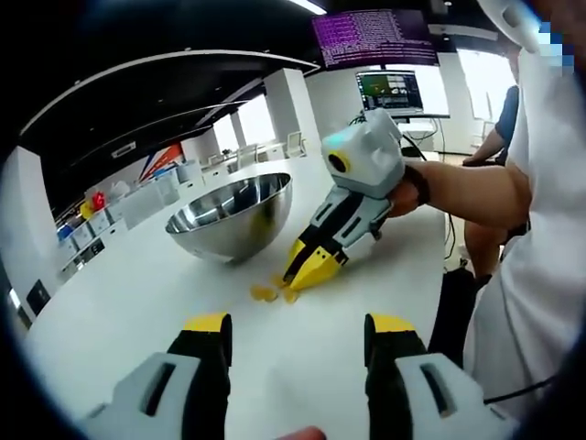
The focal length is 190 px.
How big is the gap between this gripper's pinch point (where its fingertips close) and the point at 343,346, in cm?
5.9

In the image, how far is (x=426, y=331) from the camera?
0.114m

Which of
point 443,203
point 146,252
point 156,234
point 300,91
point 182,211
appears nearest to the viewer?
point 443,203

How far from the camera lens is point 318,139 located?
4290mm

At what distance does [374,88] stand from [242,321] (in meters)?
1.025

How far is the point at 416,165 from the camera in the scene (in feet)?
0.681

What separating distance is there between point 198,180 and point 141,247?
205.1 cm

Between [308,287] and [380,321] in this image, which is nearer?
[380,321]

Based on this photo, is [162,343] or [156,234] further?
[156,234]

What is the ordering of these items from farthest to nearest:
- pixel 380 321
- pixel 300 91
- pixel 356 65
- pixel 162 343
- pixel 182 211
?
pixel 300 91 → pixel 356 65 → pixel 182 211 → pixel 162 343 → pixel 380 321

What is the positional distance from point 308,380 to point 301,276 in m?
0.102

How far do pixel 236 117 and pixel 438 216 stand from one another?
6168 mm

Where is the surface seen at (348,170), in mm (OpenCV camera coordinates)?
(47, -52, 180)

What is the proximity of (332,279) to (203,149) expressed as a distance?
24.228 ft

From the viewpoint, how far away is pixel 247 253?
228 millimetres

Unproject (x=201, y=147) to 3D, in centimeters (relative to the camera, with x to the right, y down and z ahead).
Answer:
(-359.2, -281.6, 600.4)

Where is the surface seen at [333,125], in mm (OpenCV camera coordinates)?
(814, -2426, 4252)

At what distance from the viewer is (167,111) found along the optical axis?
10.737ft

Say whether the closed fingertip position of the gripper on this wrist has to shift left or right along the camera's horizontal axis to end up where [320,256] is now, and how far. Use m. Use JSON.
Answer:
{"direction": "right", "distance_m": 0.022}

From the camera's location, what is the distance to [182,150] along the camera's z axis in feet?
19.278

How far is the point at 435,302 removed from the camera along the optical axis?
134 mm

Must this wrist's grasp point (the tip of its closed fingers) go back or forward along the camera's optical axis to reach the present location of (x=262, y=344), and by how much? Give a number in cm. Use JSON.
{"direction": "forward", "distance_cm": 2.2}

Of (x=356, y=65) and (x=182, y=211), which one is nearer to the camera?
(x=182, y=211)

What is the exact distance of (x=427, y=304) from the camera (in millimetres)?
136

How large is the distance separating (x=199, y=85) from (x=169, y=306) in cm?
447.8

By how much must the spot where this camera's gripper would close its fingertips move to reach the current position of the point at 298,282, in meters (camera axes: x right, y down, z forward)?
(0.001, 0.008, 0.063)

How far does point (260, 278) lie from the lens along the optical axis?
23.1 centimetres
